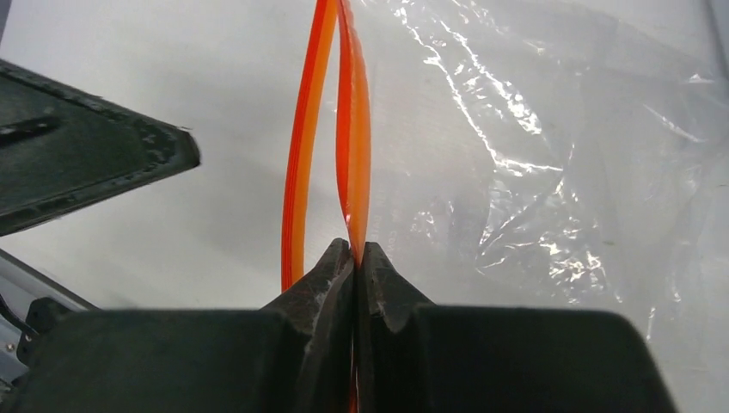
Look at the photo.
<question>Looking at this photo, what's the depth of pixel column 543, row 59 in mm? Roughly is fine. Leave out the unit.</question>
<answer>253</answer>
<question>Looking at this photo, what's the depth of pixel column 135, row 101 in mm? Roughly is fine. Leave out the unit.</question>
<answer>334</answer>
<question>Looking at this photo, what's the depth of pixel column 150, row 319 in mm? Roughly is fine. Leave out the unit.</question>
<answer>33</answer>
